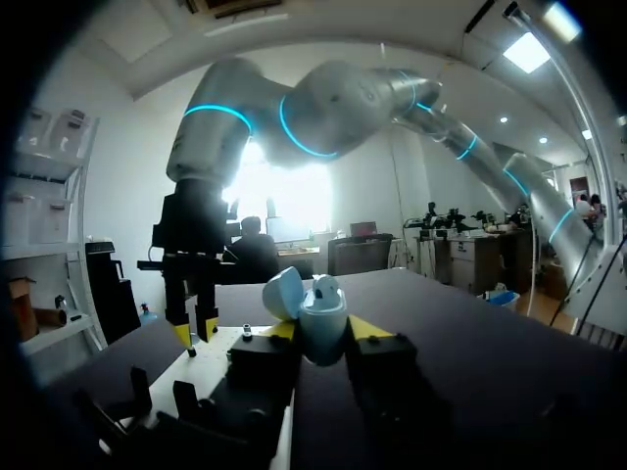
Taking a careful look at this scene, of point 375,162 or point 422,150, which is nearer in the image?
point 422,150

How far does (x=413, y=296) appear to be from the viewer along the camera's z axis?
39.2 centimetres

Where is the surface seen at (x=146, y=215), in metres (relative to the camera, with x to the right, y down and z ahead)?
(-1.821, -0.243, 1.539)

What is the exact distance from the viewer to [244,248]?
64.76 inches

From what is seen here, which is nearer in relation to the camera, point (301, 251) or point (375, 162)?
point (301, 251)

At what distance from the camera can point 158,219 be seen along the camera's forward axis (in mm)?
1728

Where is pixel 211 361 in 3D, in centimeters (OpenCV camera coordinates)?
(-13.6, 15.0, 19.2)

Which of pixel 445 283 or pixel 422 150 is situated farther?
pixel 422 150

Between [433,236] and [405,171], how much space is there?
132.4cm

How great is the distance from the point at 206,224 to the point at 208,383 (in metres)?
0.17

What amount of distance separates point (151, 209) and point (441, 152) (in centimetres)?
376.6

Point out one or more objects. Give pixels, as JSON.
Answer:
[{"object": "case", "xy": [321, 310]}]

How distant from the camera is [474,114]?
205.2cm

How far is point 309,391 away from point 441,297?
1.044 feet

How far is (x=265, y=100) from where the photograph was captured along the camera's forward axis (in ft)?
0.62

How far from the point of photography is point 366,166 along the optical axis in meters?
2.79

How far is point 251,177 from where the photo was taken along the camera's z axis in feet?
8.93

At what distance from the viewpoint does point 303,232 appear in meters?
2.42
